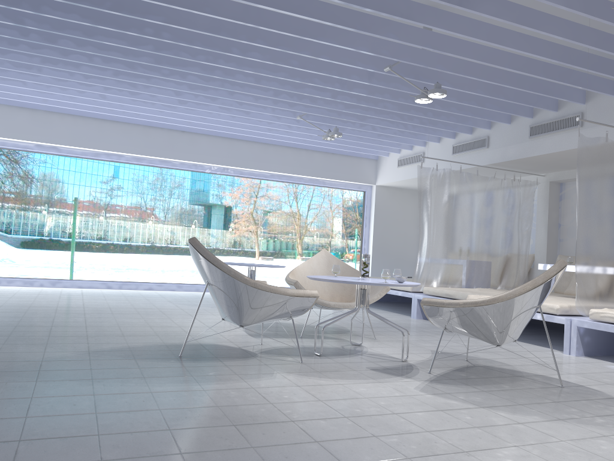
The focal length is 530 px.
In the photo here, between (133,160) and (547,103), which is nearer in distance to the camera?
(547,103)

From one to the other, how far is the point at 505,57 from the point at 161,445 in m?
4.32

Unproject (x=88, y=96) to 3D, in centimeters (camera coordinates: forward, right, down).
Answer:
(660, -271, -166)

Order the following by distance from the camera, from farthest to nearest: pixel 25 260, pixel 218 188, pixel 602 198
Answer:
pixel 218 188 → pixel 25 260 → pixel 602 198

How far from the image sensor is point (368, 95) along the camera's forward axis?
5.79m

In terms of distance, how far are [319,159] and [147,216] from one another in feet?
10.8

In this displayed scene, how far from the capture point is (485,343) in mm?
4736

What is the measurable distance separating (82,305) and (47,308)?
45 centimetres

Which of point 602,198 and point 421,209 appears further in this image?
point 421,209

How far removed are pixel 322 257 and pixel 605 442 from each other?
3.21 meters

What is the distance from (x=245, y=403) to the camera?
2.41 metres

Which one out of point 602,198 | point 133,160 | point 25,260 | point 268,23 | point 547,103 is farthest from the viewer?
point 25,260

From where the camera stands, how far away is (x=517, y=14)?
3867mm

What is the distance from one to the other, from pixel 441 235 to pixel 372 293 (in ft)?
7.42

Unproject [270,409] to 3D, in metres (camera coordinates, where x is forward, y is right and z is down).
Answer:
(2.34, -0.16, 0.79)

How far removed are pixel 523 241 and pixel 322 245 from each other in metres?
4.63

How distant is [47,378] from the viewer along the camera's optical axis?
263cm

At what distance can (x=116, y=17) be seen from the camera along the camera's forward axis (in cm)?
442

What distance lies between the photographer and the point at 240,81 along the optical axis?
5589 mm

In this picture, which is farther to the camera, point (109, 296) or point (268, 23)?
point (109, 296)

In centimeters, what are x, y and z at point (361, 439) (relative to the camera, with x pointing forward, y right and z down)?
(203, 21, 80)

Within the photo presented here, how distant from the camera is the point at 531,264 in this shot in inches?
289

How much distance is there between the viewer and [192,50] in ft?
16.5
